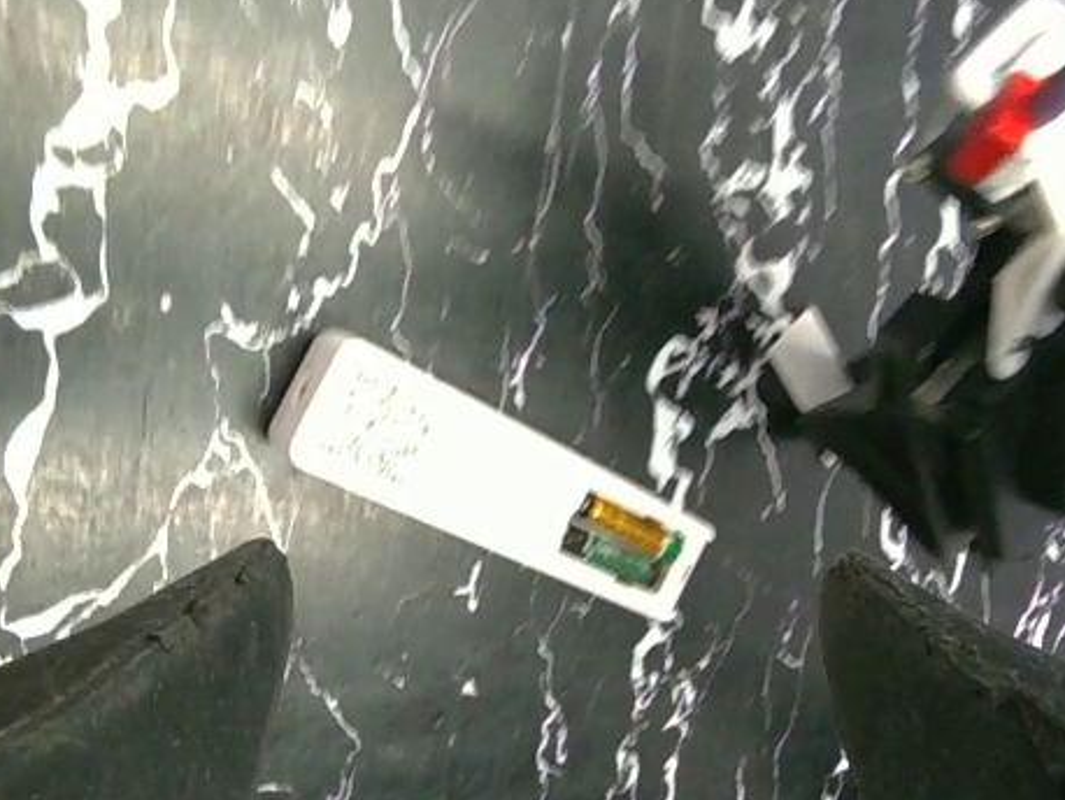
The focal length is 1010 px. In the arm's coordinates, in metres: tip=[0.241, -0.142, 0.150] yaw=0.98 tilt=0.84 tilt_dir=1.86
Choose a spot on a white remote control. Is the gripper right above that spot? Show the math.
White remote control: pixel (377, 426)
Going straight down, the gripper lands at: (245, 395)
Error right in the picture ~ 0.027 m
Error up in the picture ~ -0.008 m
Picture right, in the arm's axes = (cos(yaw), sin(yaw)) = (cos(0.98), sin(0.98)) = (0.557, 0.830)
Picture up, in the arm's axes = (-sin(yaw), cos(yaw)) = (-0.830, 0.557)
Move = error right * picture right + error up * picture up = 0.027 * (0.557, 0.830) + (-0.008) * (-0.830, 0.557) = (0.022, 0.018) m
Goal = tip + move = (0.241, -0.142) + (0.022, 0.018) = (0.263, -0.124) m
Distance to move = sqrt(0.022**2 + 0.018**2) = 0.028 m
Lined up (within 0.02 m)? 0.028 >= 0.02, so no
